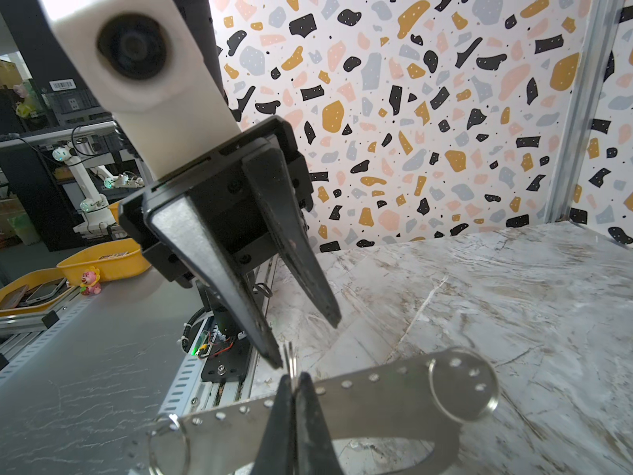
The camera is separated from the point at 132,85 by 9.3 centimeters.
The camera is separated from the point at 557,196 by 70.7 centimeters.
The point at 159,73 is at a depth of 9.7 centimeters.
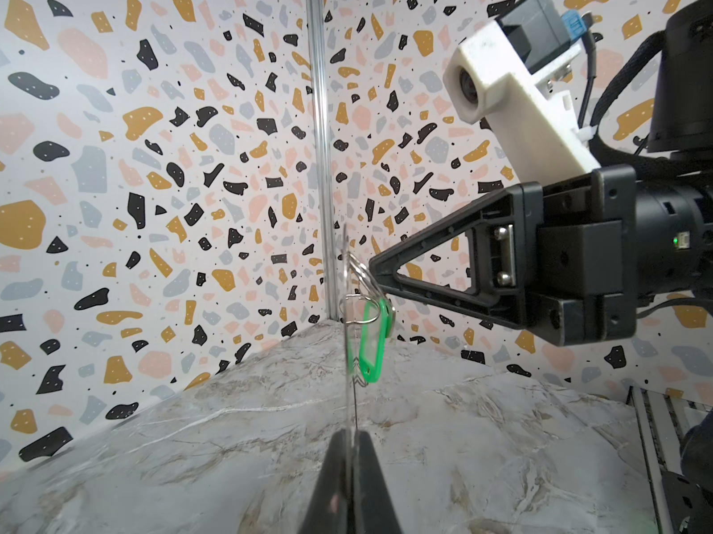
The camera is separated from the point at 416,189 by 74.7 centimeters.
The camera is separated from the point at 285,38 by 74.7 centimeters.
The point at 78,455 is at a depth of 44.4 centimeters.
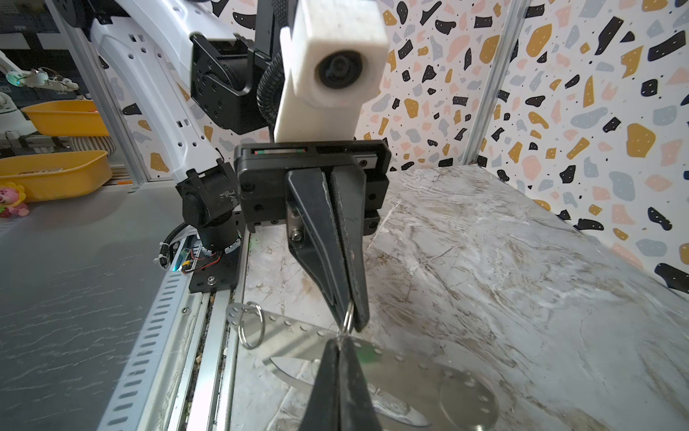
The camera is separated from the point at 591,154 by 53.1 centimeters.
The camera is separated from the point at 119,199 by 57.5 centimeters.
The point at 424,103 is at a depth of 73.7 centimeters.
